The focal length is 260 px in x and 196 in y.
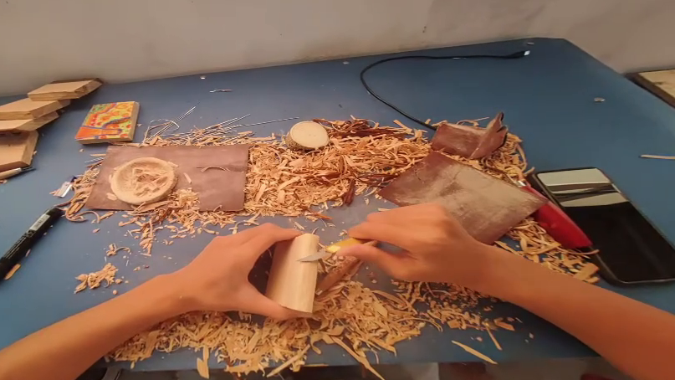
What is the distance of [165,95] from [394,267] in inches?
20.08

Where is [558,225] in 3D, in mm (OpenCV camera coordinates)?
(218, 50, 364)

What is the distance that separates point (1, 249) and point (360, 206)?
0.479 metres

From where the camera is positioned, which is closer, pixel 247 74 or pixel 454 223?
pixel 454 223

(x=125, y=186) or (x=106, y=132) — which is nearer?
(x=125, y=186)

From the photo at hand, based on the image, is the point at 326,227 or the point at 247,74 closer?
the point at 326,227

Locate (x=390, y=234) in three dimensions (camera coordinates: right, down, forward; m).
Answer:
(0.040, 0.049, 0.245)

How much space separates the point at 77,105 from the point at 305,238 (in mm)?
544

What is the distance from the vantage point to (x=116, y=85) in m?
0.428

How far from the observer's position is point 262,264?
29.2 centimetres

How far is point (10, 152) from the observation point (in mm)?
276

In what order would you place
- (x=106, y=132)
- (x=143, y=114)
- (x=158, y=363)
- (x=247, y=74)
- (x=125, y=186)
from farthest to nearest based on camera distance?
(x=247, y=74) → (x=143, y=114) → (x=106, y=132) → (x=125, y=186) → (x=158, y=363)

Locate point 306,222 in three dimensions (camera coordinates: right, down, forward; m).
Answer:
(-0.038, 0.054, 0.331)

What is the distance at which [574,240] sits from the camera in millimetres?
362

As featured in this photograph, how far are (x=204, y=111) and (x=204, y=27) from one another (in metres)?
0.204

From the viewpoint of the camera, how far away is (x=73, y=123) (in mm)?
352

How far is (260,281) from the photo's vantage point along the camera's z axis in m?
0.287

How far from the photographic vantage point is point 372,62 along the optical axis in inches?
21.01

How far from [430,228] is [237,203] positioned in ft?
0.689

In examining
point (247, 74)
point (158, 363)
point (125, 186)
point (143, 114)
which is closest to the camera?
point (158, 363)

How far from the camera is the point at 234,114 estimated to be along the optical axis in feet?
1.357

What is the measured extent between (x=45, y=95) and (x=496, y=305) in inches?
29.01

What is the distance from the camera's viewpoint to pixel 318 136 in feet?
1.282
